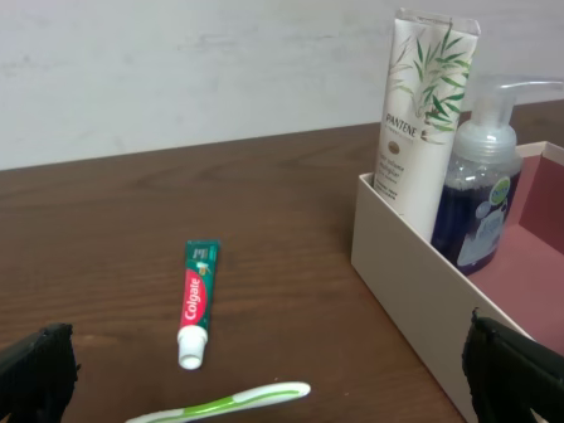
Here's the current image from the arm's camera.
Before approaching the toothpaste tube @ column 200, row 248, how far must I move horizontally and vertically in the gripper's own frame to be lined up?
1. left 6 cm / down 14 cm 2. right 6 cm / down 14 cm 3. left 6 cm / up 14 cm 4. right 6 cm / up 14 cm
1.
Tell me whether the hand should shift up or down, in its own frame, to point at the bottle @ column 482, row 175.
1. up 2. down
2.
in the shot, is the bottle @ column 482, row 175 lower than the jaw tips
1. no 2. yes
1.
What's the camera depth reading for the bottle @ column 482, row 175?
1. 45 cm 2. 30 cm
2.
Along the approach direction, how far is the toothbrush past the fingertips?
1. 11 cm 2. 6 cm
1.
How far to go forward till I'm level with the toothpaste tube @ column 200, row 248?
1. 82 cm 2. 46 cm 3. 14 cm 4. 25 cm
4.
